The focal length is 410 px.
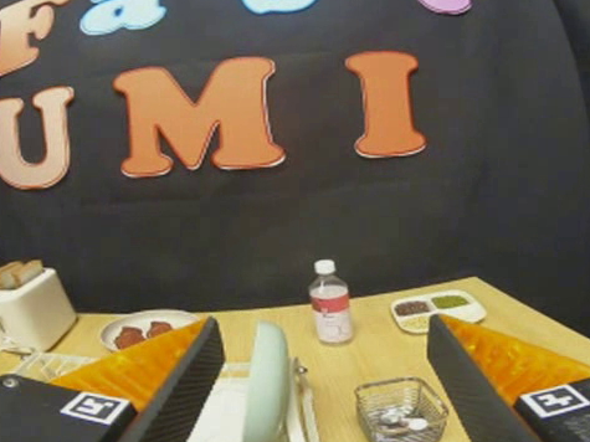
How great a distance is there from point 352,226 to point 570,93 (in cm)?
65.7

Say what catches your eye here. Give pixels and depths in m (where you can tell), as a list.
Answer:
- basket [403, 417]: 0.380 m
- plate [263, 389]

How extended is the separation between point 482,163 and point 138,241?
2.514 ft

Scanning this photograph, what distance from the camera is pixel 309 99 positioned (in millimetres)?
779

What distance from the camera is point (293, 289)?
847mm

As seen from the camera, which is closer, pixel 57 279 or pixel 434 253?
pixel 57 279

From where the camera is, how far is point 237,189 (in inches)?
31.81

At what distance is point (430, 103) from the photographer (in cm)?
78.7

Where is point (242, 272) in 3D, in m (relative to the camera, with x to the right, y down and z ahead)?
(-0.109, 0.124, 0.839)

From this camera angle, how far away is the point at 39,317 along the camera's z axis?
620mm

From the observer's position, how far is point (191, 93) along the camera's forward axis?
76.9cm

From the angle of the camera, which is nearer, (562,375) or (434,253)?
(562,375)

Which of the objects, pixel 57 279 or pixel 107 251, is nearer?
pixel 57 279

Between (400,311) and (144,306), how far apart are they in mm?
542

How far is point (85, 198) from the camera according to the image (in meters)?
0.81

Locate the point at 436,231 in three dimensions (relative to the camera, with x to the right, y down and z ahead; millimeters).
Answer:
(302, 30, 836)

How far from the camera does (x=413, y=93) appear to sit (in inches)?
30.78

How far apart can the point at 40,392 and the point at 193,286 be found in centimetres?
79.1
